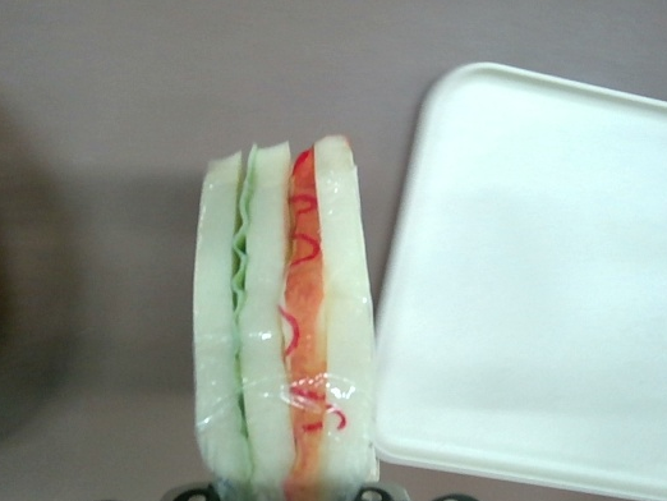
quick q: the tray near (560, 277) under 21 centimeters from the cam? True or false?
False.
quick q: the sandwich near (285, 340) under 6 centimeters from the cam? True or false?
False.
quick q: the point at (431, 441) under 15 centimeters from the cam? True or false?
False.
